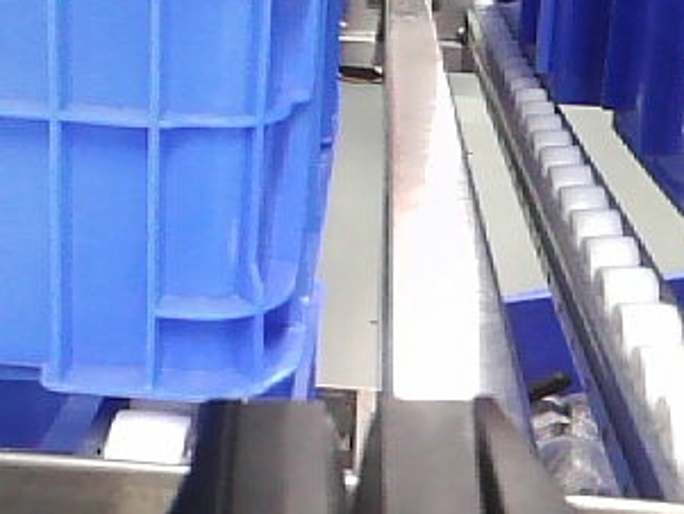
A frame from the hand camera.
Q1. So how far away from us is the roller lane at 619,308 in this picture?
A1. Approx. 42cm.

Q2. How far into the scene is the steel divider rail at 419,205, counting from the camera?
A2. Approx. 49cm.

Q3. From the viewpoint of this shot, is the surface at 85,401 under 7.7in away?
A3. No.

